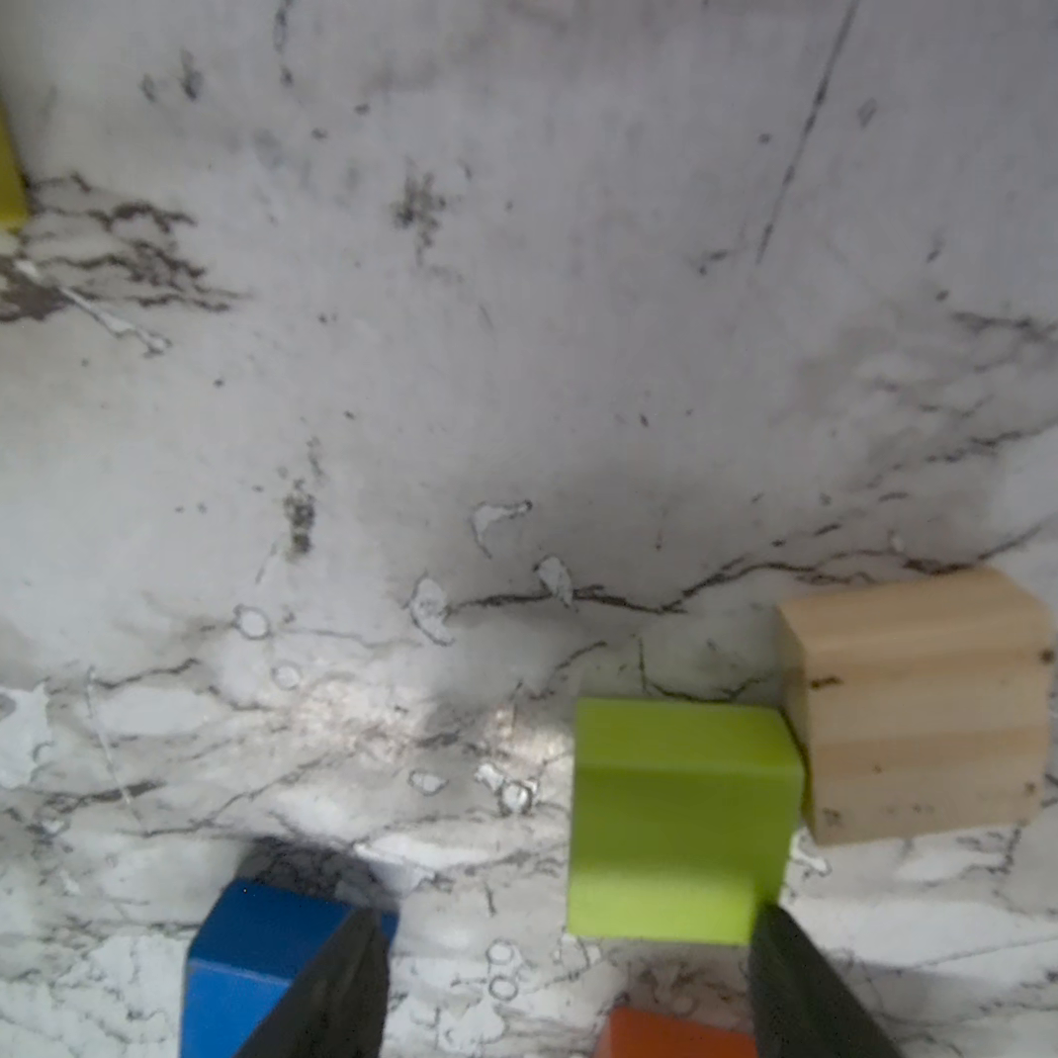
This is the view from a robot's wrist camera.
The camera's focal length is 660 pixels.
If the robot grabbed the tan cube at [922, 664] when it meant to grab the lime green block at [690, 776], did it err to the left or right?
right
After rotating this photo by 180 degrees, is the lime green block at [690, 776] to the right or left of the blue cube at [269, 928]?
left
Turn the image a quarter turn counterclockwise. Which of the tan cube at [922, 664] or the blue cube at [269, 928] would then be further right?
the blue cube
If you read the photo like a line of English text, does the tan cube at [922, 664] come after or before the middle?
after
